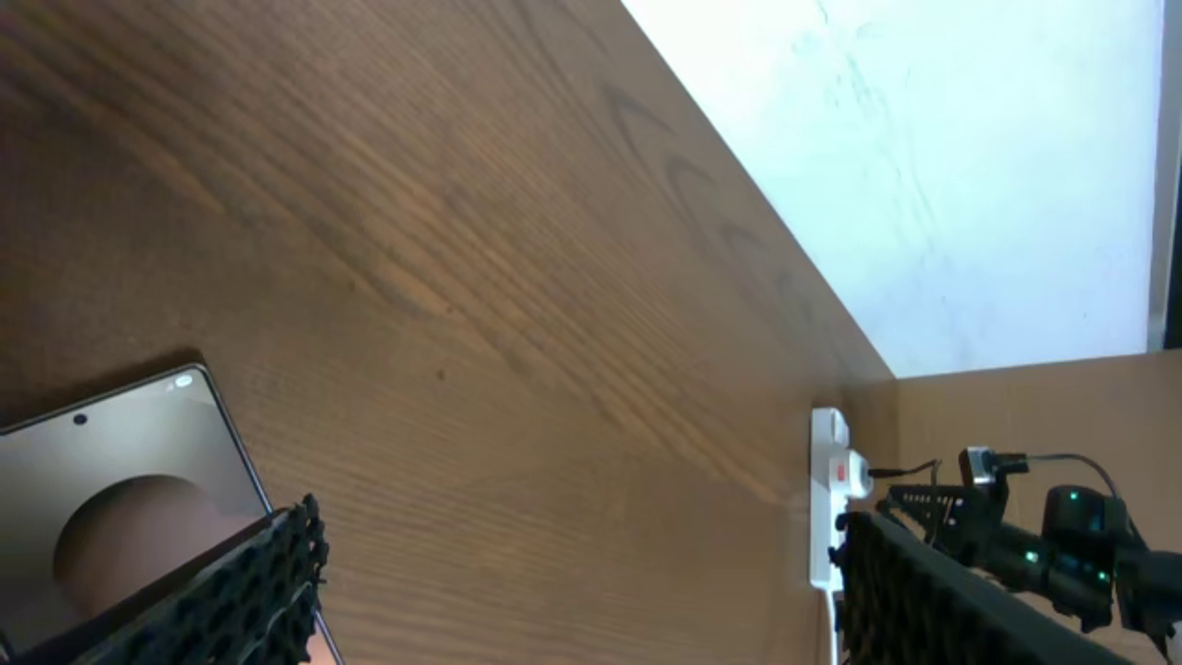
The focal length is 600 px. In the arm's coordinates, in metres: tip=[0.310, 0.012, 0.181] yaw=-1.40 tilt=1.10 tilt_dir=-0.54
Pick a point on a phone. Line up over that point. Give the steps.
Phone: pixel (130, 479)
Where the gripper would land: (167, 521)
Gap right in the picture ≈ -0.014 m
Gap up in the picture ≈ 0.014 m
Picture right, in the arm's axes = (cos(yaw), sin(yaw)) = (cos(-1.40), sin(-1.40)) = (0.170, -0.985)
Picture up, in the arm's axes = (-sin(yaw), cos(yaw)) = (0.985, 0.170)
Move = gap right × picture right + gap up × picture up = -0.014 × (0.170, -0.985) + 0.014 × (0.985, 0.170) = (0.011, 0.016) m
Target = tip + move = (0.310, 0.012) + (0.011, 0.016) = (0.321, 0.028) m
Distance to move = √(0.011² + 0.016²) = 0.019 m
Lined up already (within 0.02 m)? 0.019 < 0.02, so yes
